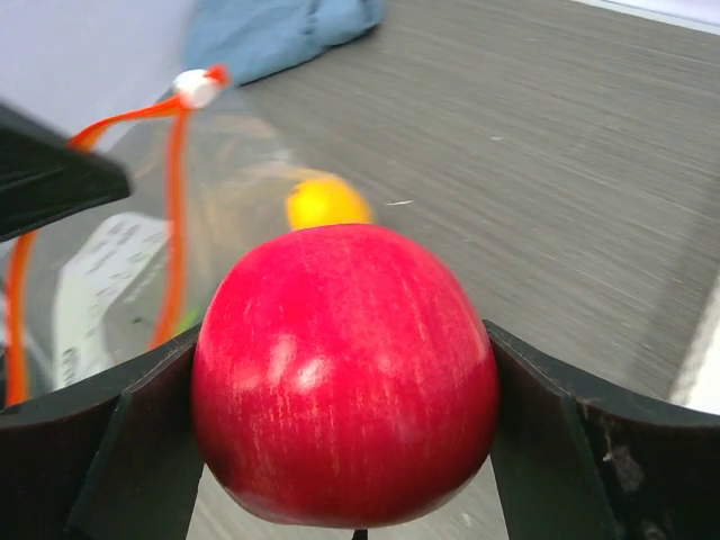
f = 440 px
lens-to-spot at <669, 271> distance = 14.4 inches
shallower of the spot at <317, 95> and the spot at <532, 420> = the spot at <532, 420>
dist the spot at <649, 73> to the spot at <317, 95> = 14.5 inches
depth reading for the spot at <354, 497> = 3.3 inches
measured distance the spot at <675, 372> to the spot at <19, 412> = 16.0 inches
the spot at <675, 372> camera distance = 13.3 inches
farther from camera (the spot at <649, 73> vs the spot at <19, 412>) = the spot at <649, 73>
